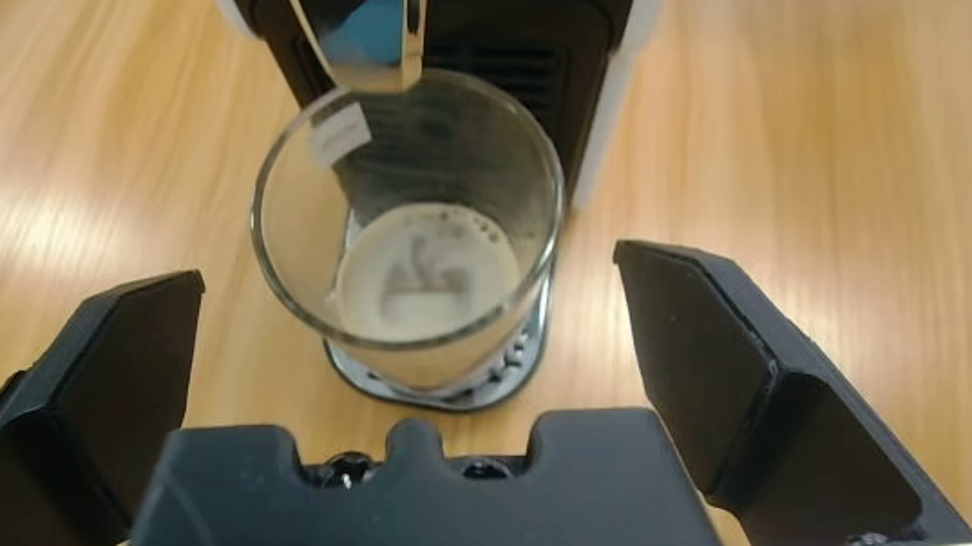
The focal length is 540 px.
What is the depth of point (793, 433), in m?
0.077
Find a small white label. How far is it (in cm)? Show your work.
Location: (343, 132)
Edge pixels: (311, 153), (364, 119)
Span in pixels = sqrt((364 - 311)**2 + (153 - 119)**2) = 63 px
Real span ~ 1.7 cm
Distance from the camera = focal length * real span / span in pixels = 540 * 1.7 / 63 = 14.6 cm
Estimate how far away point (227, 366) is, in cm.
23.0
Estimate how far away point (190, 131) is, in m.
0.275
